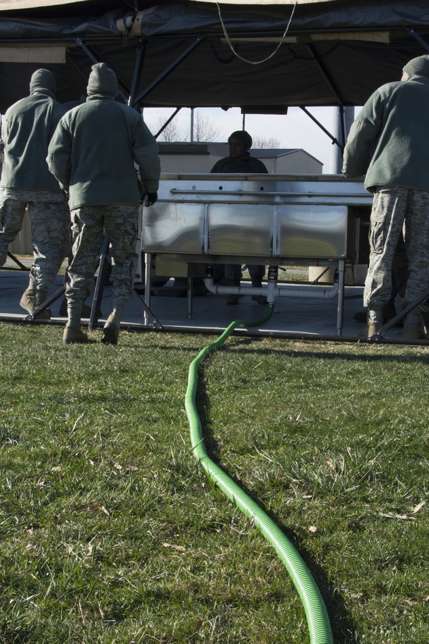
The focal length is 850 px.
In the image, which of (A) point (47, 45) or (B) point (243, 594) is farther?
(A) point (47, 45)

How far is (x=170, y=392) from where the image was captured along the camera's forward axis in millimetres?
4721

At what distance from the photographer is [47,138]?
7.98m

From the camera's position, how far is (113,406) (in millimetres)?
4325

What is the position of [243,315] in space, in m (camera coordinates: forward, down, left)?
(8.93, -0.07, -0.30)

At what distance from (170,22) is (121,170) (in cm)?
186

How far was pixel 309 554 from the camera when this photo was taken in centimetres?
262

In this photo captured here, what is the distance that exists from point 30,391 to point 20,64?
7.40m

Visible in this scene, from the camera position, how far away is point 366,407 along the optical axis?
14.4 ft

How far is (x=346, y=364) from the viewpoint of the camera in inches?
229

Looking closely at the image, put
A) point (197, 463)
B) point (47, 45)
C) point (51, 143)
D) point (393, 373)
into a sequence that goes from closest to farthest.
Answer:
point (197, 463)
point (393, 373)
point (51, 143)
point (47, 45)

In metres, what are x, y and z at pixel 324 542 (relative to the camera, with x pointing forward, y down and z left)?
(2.70, 0.70, -0.35)

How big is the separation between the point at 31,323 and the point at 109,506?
504 centimetres

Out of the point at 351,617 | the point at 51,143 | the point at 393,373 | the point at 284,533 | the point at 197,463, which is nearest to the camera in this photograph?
the point at 351,617

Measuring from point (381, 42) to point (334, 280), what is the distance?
3210 millimetres

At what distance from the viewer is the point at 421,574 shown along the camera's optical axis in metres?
2.46

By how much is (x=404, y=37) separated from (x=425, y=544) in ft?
21.3

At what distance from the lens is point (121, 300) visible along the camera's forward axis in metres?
6.74

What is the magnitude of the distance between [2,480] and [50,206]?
529 centimetres

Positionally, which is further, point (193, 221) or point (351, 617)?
point (193, 221)

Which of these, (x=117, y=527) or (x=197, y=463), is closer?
(x=117, y=527)

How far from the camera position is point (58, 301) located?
32.6ft

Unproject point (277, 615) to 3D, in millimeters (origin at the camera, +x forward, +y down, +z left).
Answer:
(2244, 771, -166)
